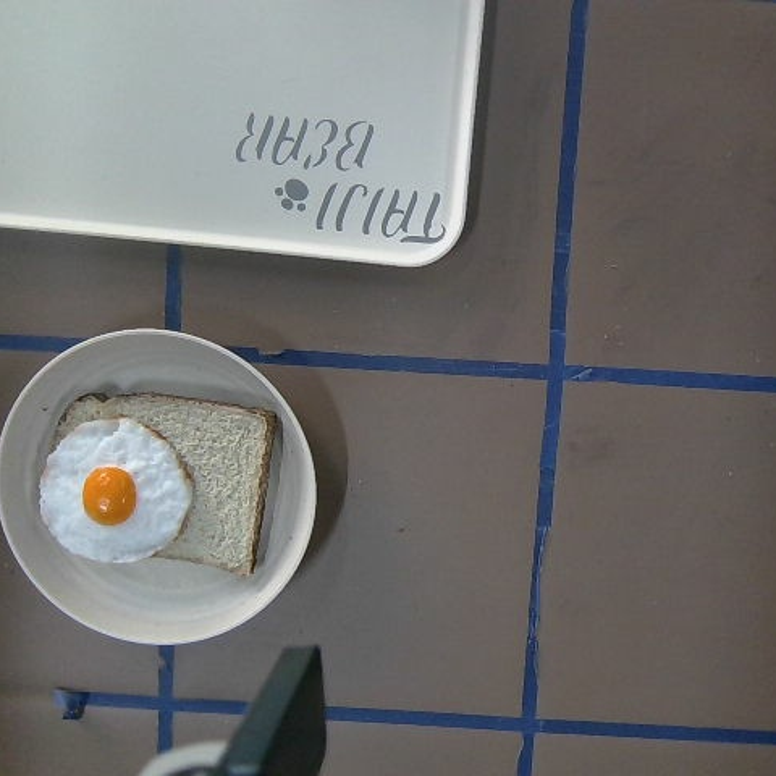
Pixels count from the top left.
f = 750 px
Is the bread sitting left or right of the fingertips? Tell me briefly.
The bread is positioned to the gripper's left.
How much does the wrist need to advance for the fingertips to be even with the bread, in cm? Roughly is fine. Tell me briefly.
Along the gripper's pointing direction, the bread lies ahead of the fingertips by 31 centimeters.
